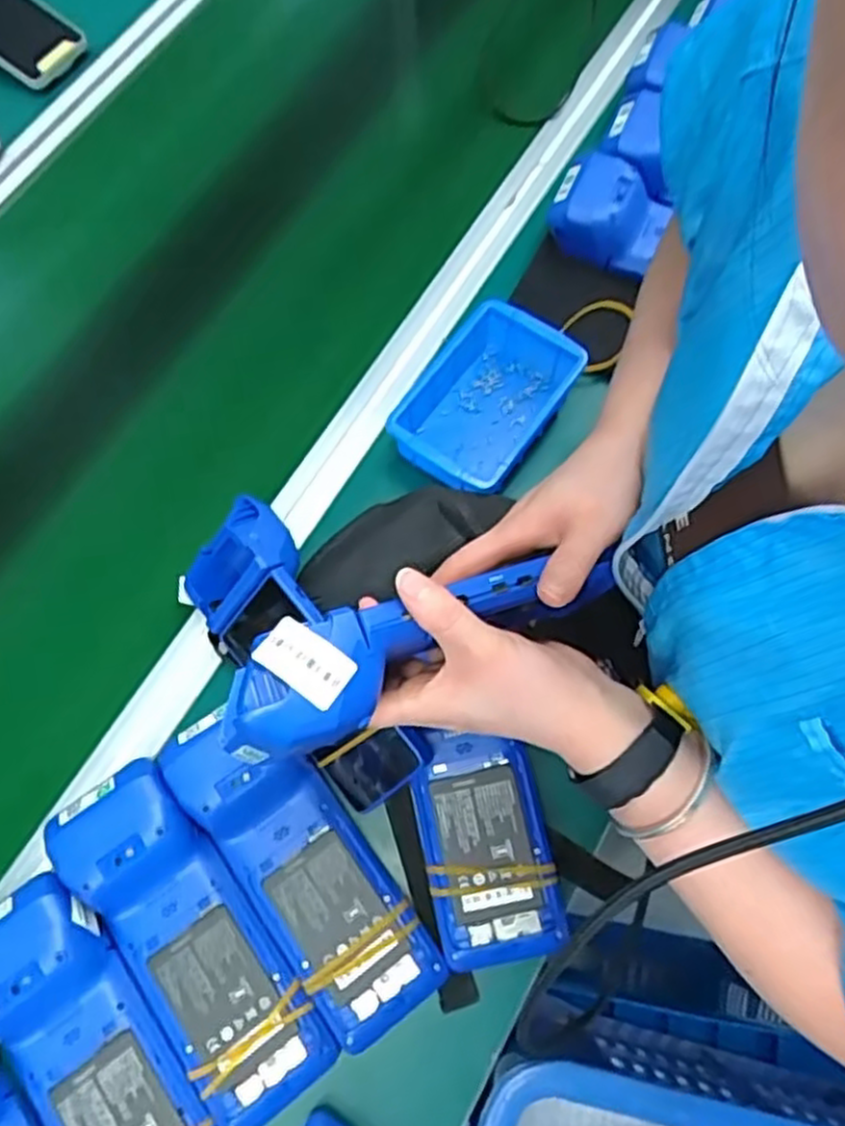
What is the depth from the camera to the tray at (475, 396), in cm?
61.4
